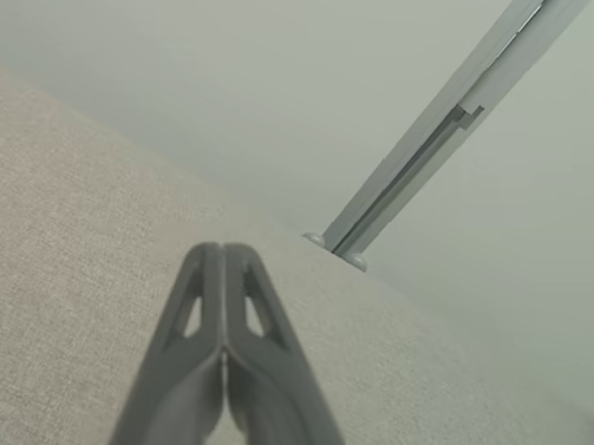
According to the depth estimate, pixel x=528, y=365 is 97.4 cm from the camera.
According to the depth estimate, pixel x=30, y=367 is 21.6 cm from the camera.
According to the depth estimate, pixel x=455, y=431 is 36.5 cm from the camera.
